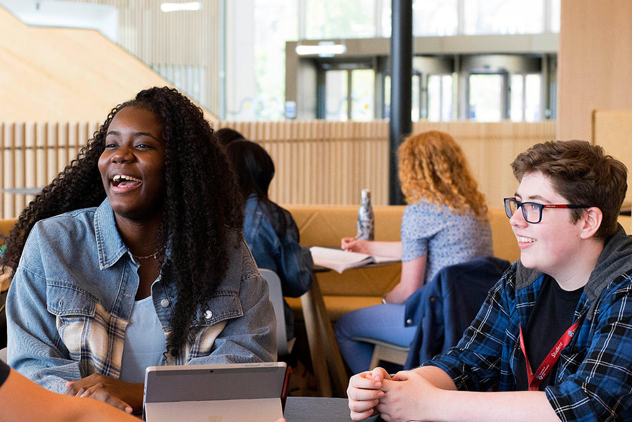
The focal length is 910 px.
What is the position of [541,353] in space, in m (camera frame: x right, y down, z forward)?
(0.51, 0.32, 2.11)

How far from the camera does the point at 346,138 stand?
1192cm

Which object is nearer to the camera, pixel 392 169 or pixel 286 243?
pixel 286 243

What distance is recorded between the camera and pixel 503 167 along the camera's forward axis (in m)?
12.9

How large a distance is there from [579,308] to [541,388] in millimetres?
200

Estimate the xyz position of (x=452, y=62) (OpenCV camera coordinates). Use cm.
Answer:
(267, -292, 1826)

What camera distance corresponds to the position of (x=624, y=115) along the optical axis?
627cm

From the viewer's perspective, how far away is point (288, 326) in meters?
4.10

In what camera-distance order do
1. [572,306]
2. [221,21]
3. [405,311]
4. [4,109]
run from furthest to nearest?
1. [221,21]
2. [4,109]
3. [405,311]
4. [572,306]

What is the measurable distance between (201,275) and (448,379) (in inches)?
25.1

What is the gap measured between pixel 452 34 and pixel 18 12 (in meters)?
8.65

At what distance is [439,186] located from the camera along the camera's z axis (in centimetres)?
431

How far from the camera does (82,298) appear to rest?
209 cm

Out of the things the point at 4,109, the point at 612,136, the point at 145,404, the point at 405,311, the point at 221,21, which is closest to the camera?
the point at 145,404

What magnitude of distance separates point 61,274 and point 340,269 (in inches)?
96.5

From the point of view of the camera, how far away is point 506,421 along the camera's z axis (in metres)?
1.84

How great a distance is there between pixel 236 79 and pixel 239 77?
99 mm

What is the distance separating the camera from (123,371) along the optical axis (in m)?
2.16

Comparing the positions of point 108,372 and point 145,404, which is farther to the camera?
point 108,372

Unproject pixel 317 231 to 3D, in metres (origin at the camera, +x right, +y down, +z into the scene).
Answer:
(0.01, 0.14, 5.98)

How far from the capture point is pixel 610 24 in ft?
24.3

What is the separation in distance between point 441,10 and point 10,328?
17.4 metres
